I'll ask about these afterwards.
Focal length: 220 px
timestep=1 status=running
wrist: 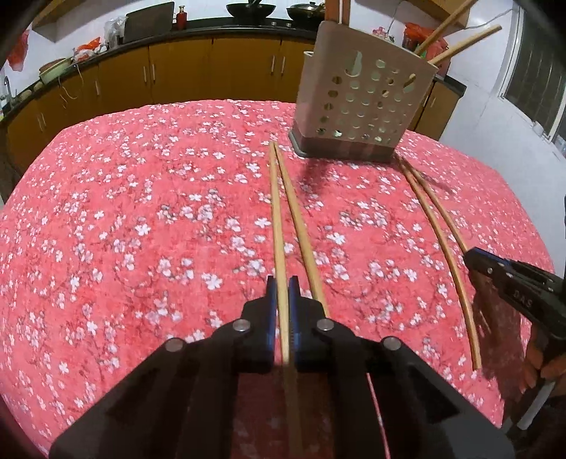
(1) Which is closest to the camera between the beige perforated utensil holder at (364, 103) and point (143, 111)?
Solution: The closer one is the beige perforated utensil holder at (364, 103).
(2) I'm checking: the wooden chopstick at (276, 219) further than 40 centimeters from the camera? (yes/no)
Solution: no
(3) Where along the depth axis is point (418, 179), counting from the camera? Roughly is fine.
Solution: The depth is 23 centimeters.
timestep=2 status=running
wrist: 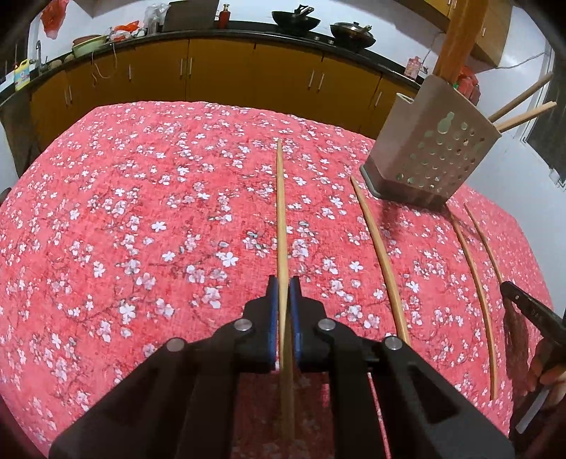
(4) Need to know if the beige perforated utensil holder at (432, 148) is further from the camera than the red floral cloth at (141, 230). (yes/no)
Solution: yes
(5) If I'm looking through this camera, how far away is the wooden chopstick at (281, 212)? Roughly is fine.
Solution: 16 centimeters or so.
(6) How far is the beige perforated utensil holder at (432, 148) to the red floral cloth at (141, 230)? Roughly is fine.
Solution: ~25 centimeters
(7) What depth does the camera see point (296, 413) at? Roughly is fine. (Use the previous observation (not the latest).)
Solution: 8 centimeters from the camera.
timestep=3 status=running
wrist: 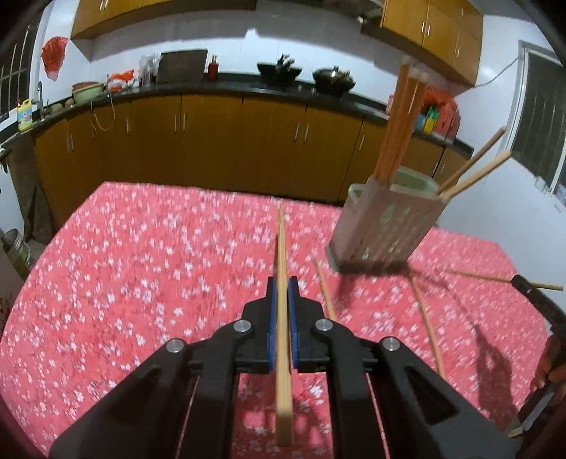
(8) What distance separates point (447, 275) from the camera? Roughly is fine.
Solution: The camera is 31 centimeters from point (447, 275).
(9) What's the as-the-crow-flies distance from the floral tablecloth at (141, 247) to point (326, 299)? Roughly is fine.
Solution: It comes to 25 centimeters.
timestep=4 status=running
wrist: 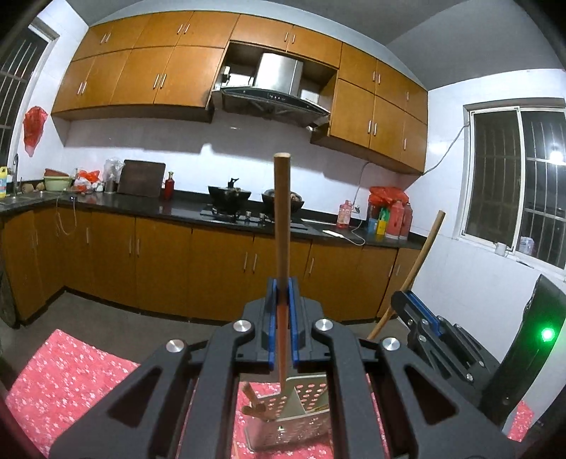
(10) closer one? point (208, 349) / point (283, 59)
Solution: Point (208, 349) is closer.
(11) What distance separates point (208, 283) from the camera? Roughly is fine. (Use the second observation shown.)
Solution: Point (208, 283) sits about 12 centimeters away.
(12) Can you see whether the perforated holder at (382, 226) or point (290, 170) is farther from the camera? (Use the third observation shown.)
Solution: Point (290, 170) is deeper.
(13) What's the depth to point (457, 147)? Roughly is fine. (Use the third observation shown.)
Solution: Roughly 131 centimeters.
